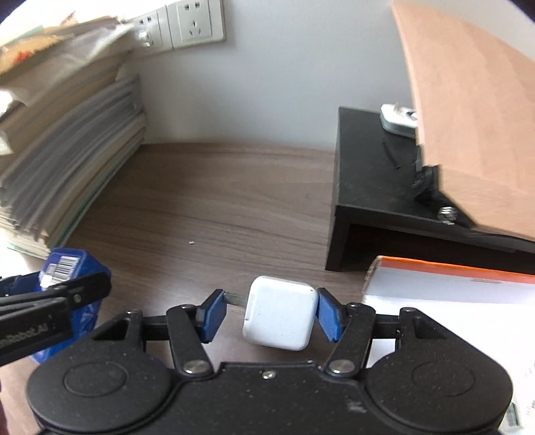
The white charger @ 281,307 is roughly 4 centimeters across.
The scene depth at the wooden board @ 480,177 is 13 centimeters.
The depth of the white charger @ 281,307 is 12 centimeters.
